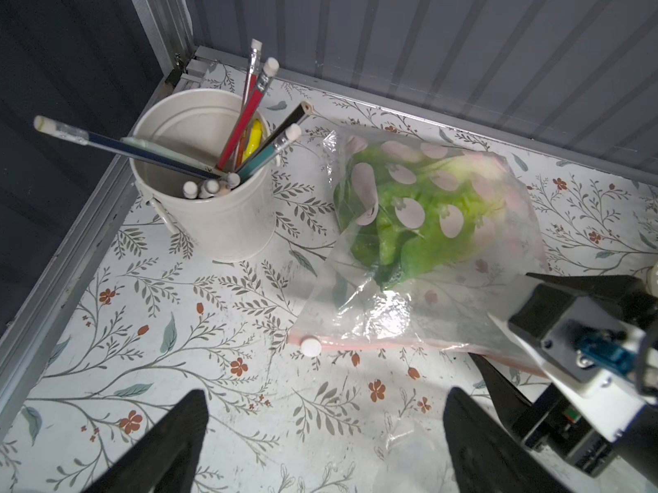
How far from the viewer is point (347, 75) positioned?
399 millimetres

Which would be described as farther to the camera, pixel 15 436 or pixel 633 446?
pixel 15 436

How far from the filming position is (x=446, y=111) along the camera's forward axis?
414mm

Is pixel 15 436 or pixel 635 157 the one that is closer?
pixel 15 436

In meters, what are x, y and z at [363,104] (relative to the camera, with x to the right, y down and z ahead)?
(0.047, -0.184, 0.383)

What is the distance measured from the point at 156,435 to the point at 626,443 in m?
0.230

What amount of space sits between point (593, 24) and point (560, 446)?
386 mm

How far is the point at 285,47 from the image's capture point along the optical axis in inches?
15.06

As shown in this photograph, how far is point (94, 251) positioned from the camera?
0.267 m

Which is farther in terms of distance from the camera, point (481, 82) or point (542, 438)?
point (481, 82)

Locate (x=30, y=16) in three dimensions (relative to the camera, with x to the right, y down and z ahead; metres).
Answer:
(-0.258, -0.186, 0.234)

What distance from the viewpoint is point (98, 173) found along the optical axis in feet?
1.111

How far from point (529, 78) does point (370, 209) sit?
1.032ft

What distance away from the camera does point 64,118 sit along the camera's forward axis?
28.3cm

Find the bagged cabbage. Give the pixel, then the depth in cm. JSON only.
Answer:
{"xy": [421, 213], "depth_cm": 21.8}

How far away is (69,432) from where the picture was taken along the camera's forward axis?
0.705ft

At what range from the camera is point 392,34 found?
344 mm

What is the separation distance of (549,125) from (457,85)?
150 millimetres

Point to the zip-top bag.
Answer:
(378, 307)
